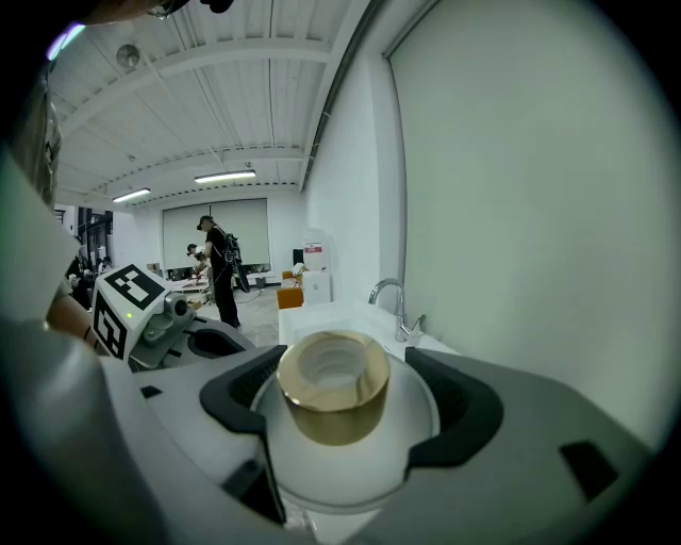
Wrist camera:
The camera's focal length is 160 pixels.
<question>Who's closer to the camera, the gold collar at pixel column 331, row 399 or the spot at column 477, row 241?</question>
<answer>The gold collar at pixel column 331, row 399</answer>
